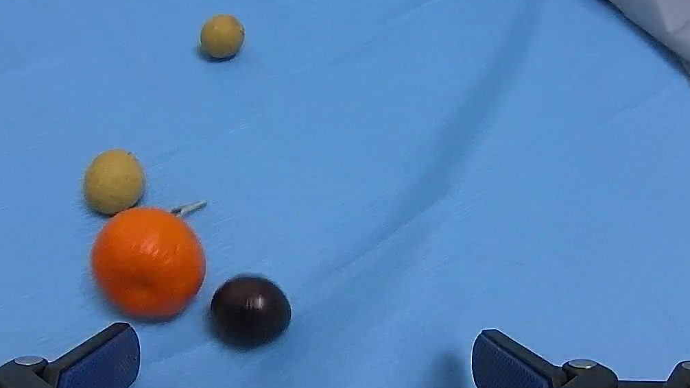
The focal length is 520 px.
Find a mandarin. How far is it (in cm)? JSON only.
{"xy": [145, 256], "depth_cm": 15.5}
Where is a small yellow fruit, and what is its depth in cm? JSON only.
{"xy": [114, 175], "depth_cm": 19.7}
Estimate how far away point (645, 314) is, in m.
0.176
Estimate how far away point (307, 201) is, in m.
0.216
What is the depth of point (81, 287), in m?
0.179
